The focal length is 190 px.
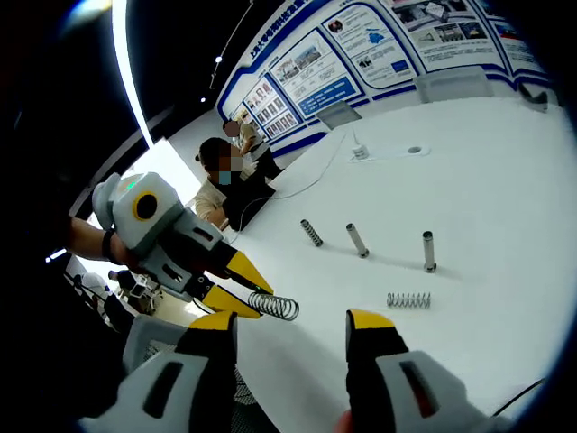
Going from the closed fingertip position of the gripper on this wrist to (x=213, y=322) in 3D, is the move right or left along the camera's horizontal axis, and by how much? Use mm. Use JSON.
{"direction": "left", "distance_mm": 46}

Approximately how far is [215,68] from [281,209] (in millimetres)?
3944

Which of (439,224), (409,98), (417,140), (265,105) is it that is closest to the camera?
(439,224)

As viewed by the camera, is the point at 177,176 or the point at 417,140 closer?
the point at 417,140

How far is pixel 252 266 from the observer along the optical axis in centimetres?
15.9

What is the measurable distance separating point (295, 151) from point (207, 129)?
254.3 cm

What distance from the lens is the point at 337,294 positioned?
240 mm

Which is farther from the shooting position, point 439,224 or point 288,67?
point 288,67

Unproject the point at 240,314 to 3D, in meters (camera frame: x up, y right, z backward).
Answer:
(-0.073, -0.042, -0.136)

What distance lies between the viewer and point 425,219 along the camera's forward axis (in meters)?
0.236

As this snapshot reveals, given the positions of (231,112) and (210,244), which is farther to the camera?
(231,112)

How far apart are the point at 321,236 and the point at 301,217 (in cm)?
11.6

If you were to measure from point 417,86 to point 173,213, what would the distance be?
1.099m

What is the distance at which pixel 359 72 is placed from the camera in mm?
1560

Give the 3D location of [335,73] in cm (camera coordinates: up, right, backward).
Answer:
(184.0, 53.3, -175.0)

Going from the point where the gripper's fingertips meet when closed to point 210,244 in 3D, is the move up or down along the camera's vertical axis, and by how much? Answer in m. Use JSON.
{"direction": "up", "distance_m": 0.043}

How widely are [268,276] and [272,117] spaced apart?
11.429ft

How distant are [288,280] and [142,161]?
4.723m

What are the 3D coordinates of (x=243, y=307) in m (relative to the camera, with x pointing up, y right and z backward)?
(-0.067, -0.039, -0.139)

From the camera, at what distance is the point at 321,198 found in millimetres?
482

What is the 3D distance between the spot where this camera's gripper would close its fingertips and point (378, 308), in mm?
121

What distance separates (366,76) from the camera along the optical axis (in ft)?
5.069

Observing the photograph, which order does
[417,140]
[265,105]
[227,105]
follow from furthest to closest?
[227,105] > [265,105] > [417,140]

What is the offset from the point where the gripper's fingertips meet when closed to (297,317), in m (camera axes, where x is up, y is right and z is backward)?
(-0.072, 0.004, -0.121)

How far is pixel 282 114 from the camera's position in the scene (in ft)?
9.573

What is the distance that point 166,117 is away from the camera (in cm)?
313.1

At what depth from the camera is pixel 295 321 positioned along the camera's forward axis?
0.800 ft
